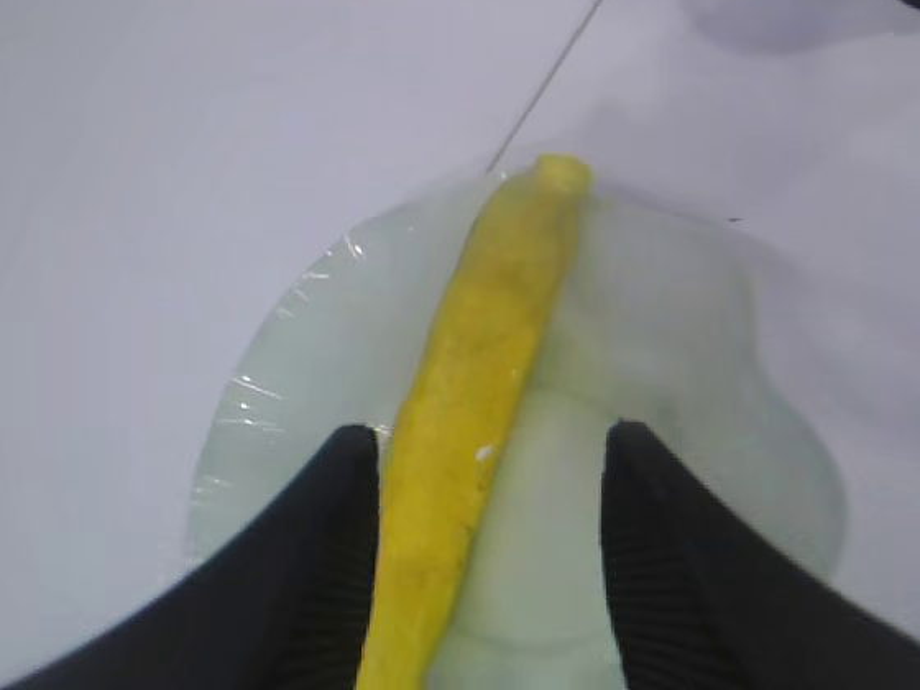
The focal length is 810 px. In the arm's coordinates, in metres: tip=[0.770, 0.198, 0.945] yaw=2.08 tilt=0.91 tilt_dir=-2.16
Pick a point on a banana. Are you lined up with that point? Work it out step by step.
Banana: pixel (490, 314)
Spot straight below the gripper: (749, 558)
Offset right in the image ≈ -0.062 m
Offset up in the image ≈ 0.074 m
Image right, in the arm's axes = (cos(yaw), sin(yaw)) = (cos(2.08), sin(2.08)) = (-0.487, 0.873)
Image up, in the arm's axes = (-sin(yaw), cos(yaw)) = (-0.873, -0.487)
Move = offset right × image right + offset up × image up = -0.062 × (-0.487, 0.873) + 0.074 × (-0.873, -0.487) = (-0.034, -0.090) m
New position = tip + move = (0.770, 0.198) + (-0.034, -0.090) = (0.736, 0.108) m
Length of the move = √((-0.034)² + (-0.090)²) = 0.096 m
Lined up (within 0.02 m)? 0.096 ≥ 0.02, so no
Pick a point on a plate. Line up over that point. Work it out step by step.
Plate: pixel (687, 347)
Spot straight below the gripper: (749, 558)
Offset right in the image ≈ -0.010 m
Offset up in the image ≈ 0.068 m
Image right, in the arm's axes = (cos(yaw), sin(yaw)) = (cos(2.08), sin(2.08)) = (-0.487, 0.873)
Image up, in the arm's axes = (-sin(yaw), cos(yaw)) = (-0.873, -0.487)
Move = offset right × image right + offset up × image up = -0.010 × (-0.487, 0.873) + 0.068 × (-0.873, -0.487) = (-0.054, -0.042) m
New position = tip + move = (0.770, 0.198) + (-0.054, -0.042) = (0.716, 0.156) m
Length of the move = √((-0.054)² + (-0.042)²) = 0.068 m
Lined up already (within 0.02 m)? 0.068 ≥ 0.02, so no
